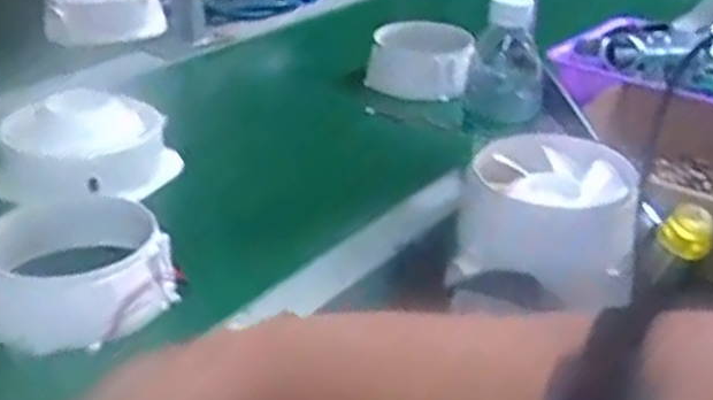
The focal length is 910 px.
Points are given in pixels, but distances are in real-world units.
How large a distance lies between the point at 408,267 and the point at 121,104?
31.7 cm

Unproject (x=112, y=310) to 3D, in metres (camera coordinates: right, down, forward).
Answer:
(-0.155, 0.070, 0.604)

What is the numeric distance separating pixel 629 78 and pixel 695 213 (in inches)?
10.89

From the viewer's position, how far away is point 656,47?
90.8cm

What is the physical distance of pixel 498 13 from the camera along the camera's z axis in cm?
68.6

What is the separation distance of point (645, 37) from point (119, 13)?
61.0cm

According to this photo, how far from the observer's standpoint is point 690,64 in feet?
2.78

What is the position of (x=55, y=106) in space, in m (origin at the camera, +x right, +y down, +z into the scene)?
(-0.253, -0.080, 0.799)

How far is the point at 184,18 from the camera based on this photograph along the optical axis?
109.6 cm

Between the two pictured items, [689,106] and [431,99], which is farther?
[431,99]

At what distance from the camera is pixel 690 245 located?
59.9 centimetres

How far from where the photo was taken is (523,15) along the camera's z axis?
2.185 feet

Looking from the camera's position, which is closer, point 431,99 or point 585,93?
point 585,93

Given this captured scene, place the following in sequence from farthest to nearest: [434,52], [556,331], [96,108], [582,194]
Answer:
[434,52] > [96,108] > [582,194] > [556,331]

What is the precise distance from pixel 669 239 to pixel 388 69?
1.564ft

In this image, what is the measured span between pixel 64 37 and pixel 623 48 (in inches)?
25.65

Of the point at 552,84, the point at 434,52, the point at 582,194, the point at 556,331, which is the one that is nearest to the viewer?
the point at 556,331

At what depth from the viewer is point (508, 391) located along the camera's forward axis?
0.33m

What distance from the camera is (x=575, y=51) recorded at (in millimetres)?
893

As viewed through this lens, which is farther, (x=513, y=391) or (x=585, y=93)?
(x=585, y=93)

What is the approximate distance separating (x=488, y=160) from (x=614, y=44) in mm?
338

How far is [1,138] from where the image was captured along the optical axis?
0.77m

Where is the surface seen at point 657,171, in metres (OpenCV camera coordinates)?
(0.261, -0.024, 0.773)
